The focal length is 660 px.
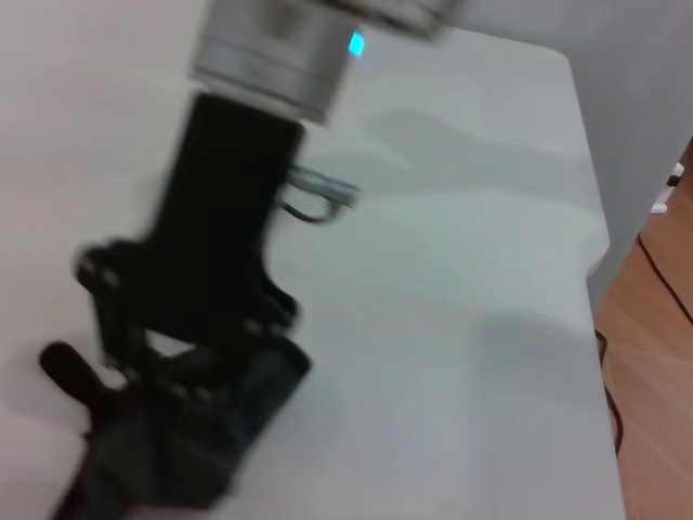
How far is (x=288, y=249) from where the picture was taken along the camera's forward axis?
43.7cm

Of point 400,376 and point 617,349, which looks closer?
point 400,376

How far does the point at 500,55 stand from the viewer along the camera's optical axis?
76.8cm

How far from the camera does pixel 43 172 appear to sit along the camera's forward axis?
45.7 centimetres

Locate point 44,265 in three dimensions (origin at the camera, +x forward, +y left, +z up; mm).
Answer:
(389, 172, -2)

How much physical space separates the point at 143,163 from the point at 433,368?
0.262 m

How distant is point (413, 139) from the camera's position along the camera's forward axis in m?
0.582

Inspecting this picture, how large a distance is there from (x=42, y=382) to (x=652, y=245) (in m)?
1.996

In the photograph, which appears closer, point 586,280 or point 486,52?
point 586,280

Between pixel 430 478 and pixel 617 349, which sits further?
pixel 617 349

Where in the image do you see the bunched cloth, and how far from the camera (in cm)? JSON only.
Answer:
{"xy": [174, 444], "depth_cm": 26.6}

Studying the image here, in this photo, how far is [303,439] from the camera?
32.7 cm

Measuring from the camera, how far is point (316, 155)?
0.534 metres

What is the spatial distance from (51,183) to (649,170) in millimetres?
753

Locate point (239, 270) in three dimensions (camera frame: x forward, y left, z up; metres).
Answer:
(0.255, 0.038, -0.003)

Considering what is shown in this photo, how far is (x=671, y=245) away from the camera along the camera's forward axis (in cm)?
201.9

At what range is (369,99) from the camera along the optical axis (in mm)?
629

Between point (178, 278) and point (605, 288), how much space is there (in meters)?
0.869
